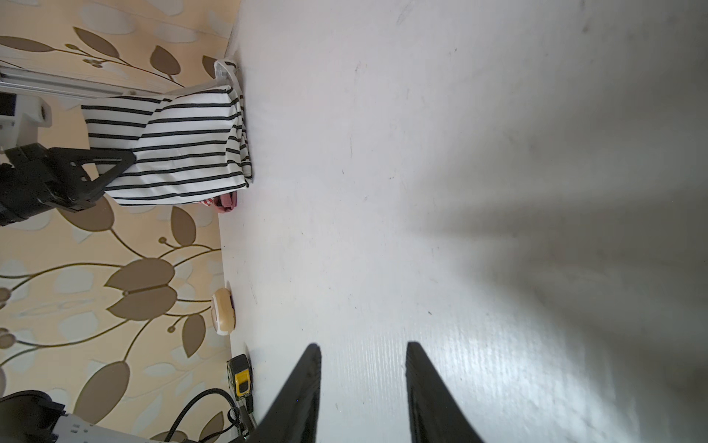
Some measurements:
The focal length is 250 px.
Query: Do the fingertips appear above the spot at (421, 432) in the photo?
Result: yes
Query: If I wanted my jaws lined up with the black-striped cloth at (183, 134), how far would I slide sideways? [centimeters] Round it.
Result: left by 27 cm
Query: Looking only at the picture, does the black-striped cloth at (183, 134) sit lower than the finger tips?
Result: no
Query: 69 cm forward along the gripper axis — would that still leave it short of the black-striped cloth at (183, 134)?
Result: no
